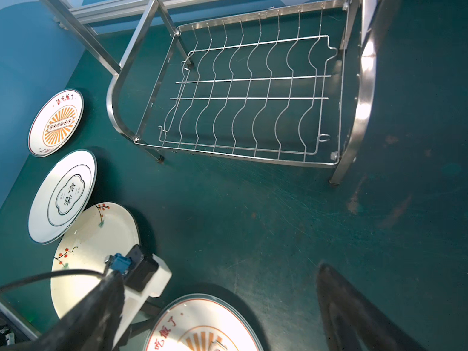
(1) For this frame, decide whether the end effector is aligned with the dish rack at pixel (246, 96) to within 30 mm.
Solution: no
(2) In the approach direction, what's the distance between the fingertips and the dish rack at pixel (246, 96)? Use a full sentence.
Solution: Along the gripper's pointing direction, the dish rack at pixel (246, 96) lies ahead of the fingertips by 339 mm.
